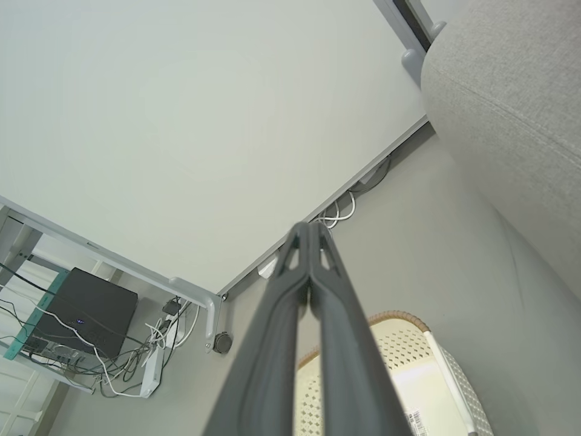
Q1. For the log: distance between the basket @ (410, 363) and the black box @ (84, 312)? Answer in a sentence.
A1. My estimate is 2024 mm.

Q2. distance from camera to the basket @ (410, 363)? Answer in a sentence.
A2. That's 494 mm.

Q3. Report the point-to-point distance between point (33, 325) and point (34, 360). Tell me briefly.
A3. approx 251 mm

